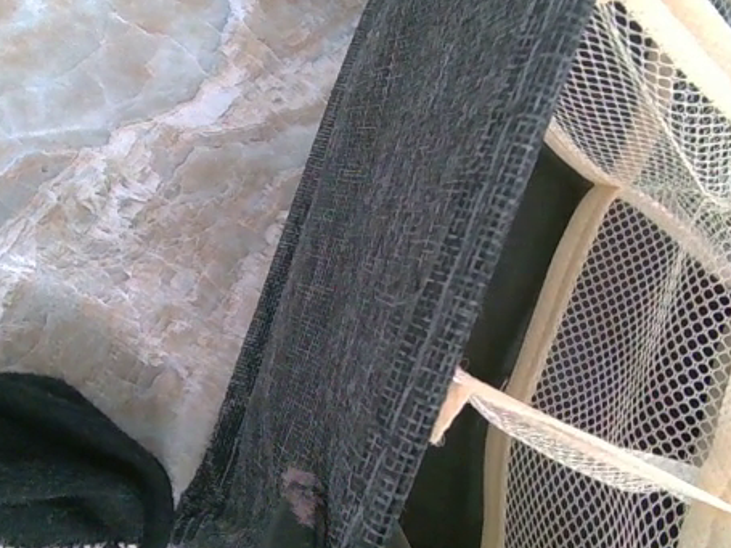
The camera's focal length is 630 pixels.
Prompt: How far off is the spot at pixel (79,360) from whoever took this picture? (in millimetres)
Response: Around 139 millimetres.

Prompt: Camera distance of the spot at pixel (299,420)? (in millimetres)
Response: Roughly 104 millimetres.

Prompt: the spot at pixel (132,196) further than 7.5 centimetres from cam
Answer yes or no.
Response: Yes

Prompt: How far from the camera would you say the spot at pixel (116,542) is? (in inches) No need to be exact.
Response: Looks like 5 inches.

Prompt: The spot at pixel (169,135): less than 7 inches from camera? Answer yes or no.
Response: Yes

